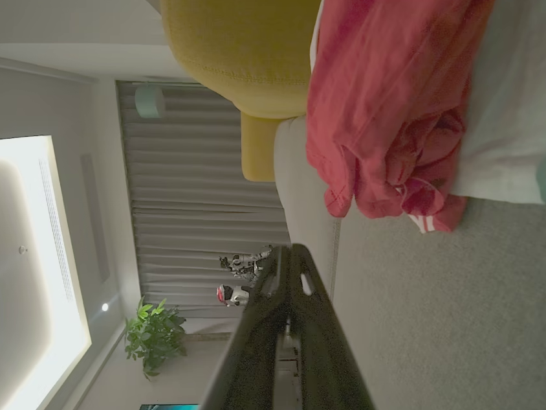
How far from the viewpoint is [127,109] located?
379.6 centimetres

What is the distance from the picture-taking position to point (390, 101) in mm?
131

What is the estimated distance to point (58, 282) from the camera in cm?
310.2

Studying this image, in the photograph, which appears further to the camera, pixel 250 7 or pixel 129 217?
pixel 129 217

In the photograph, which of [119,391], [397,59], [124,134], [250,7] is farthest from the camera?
[124,134]

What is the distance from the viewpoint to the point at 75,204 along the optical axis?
11.246 ft

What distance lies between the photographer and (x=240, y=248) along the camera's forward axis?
165.75 inches

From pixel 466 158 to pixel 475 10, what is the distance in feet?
0.245

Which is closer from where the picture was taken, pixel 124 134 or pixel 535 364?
pixel 535 364

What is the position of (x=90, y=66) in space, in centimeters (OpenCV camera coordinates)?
(-148.6, -112.4, 271.5)

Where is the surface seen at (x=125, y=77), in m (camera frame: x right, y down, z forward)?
(-1.534, -1.320, 3.465)

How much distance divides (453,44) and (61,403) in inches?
161.25

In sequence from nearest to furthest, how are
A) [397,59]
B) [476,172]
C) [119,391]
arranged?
[397,59] < [476,172] < [119,391]

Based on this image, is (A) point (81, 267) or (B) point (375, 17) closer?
(B) point (375, 17)

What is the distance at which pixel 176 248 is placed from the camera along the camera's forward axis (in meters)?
4.187

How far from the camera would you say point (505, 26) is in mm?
147

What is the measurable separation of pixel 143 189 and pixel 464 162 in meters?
4.202

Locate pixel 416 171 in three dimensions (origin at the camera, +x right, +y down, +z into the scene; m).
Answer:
(0.080, -0.018, 0.177)

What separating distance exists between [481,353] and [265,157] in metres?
2.969

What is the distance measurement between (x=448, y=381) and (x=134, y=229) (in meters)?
4.368

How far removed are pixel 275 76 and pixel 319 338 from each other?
553 millimetres

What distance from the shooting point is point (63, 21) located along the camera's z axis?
1.757 metres

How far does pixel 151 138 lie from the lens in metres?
3.878
